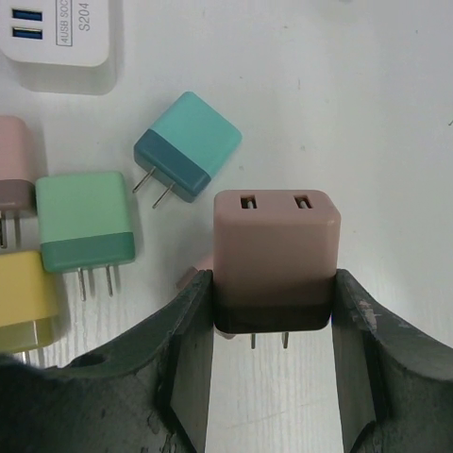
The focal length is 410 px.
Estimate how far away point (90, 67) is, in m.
0.199
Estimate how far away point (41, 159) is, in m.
0.214
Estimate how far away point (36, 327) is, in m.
0.183
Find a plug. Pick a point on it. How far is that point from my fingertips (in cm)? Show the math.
Where the fingertips would meet: at (275, 279), depth ≈ 14.9 cm
Plug: at (184, 148), depth ≈ 21.2 cm
Forward = object depth - fingertip depth = 21.2 - 14.9 = 6.3 cm
Right of the fingertips ≈ -4.8 cm
Down from the fingertips ≈ -6.0 cm
Distance = sqrt(forward^2 + right^2 + down^2) = sqrt(6.3^2 + (-4.8)^2 + (-6.0)^2) = 9.9 cm
